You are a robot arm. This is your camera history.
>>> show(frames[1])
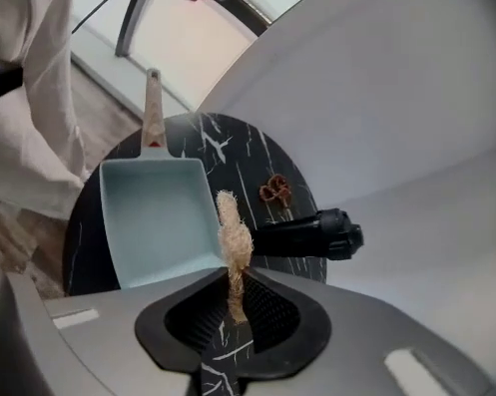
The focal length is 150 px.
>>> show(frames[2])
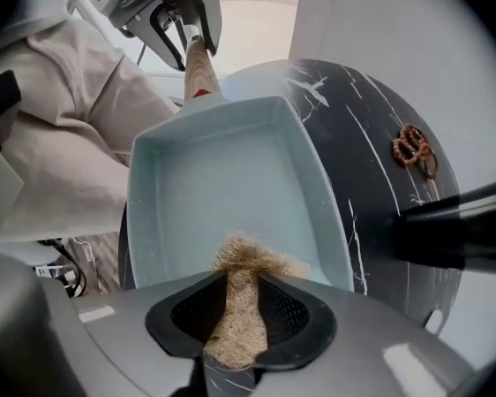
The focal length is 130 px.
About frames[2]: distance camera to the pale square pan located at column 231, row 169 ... 13.3 centimeters
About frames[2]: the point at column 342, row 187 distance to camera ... 13.0 centimeters
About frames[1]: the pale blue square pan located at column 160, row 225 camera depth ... 21.0 centimeters
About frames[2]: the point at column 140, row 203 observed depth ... 10.6 centimeters
